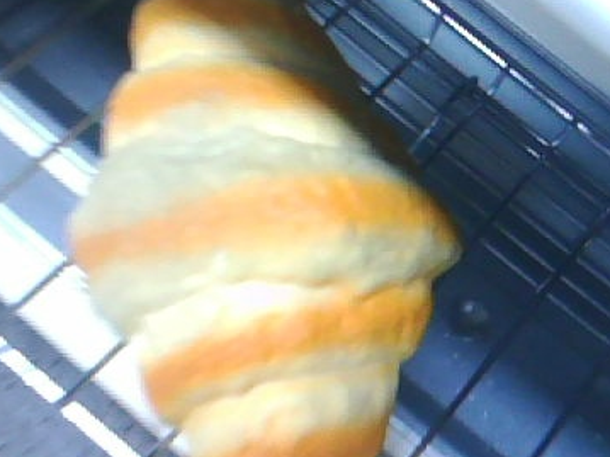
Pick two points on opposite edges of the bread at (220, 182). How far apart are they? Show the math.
Physical span ≈ 10.9 cm
Edges: (131, 31), (378, 451)
Span in pixels = √((378 − 131)² + (451 − 31)²) = 487 px
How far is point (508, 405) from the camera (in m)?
0.251
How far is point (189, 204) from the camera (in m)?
0.167
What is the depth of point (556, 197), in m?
0.283
